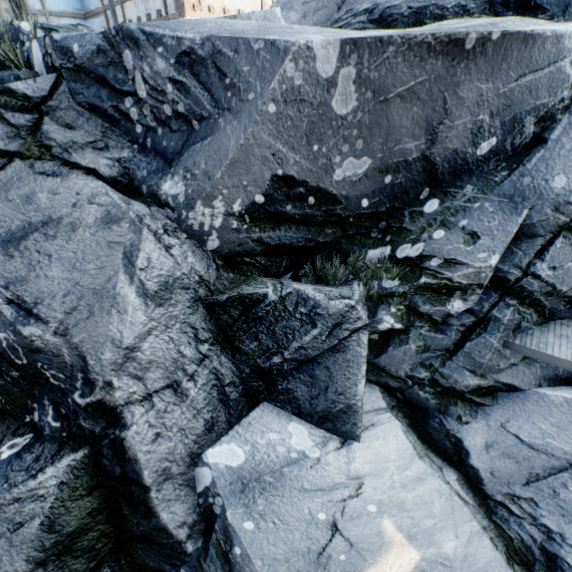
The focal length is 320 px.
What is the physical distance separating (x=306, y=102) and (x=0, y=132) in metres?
2.86

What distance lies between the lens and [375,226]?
3.89 metres

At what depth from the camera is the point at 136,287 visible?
9.62 feet

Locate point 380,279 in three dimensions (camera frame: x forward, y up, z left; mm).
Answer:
(3794, 74, -1099)

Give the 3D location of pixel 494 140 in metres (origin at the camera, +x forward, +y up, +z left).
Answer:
(3.44, 1.51, -2.16)

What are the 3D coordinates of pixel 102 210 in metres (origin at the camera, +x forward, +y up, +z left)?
(2.94, 0.71, 1.72)

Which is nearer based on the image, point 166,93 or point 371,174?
point 166,93

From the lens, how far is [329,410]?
12.2ft

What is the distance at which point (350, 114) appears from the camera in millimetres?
2962

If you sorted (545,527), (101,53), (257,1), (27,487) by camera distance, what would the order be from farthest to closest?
(257,1) → (545,527) → (101,53) → (27,487)

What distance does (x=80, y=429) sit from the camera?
9.54 feet

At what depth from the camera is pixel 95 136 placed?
10.1ft

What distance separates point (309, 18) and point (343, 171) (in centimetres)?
320

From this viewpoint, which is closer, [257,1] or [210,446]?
[210,446]

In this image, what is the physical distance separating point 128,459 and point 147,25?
381 cm

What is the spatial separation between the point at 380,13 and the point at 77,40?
3733 millimetres

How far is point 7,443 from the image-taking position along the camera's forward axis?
2977mm

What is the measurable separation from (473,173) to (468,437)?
332cm

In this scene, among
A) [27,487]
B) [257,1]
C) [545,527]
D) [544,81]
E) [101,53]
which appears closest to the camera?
[27,487]

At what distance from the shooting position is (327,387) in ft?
12.0

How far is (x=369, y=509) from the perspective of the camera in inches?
130

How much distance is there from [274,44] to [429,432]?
15.9ft

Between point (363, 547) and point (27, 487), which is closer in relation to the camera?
point (27, 487)
